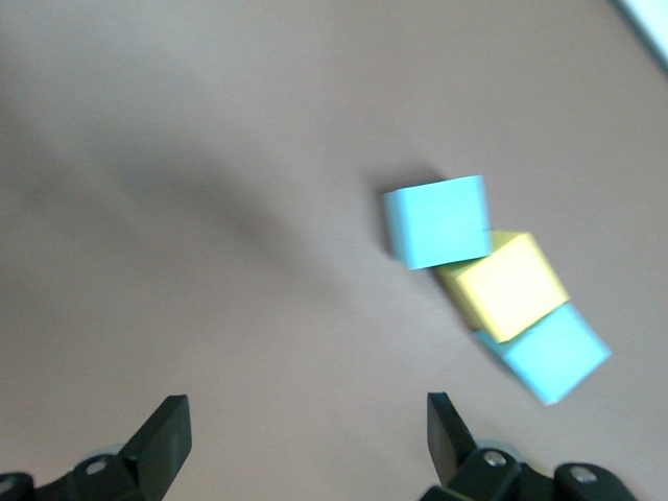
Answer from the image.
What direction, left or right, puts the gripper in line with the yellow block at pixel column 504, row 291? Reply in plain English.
Right.

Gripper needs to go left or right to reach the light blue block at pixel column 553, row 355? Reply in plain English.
Should be right.

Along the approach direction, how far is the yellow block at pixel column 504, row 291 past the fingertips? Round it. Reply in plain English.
Around 6 inches forward.

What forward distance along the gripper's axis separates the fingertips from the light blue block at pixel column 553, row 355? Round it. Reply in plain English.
Around 6 inches to go.

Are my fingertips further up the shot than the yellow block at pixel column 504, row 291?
No.

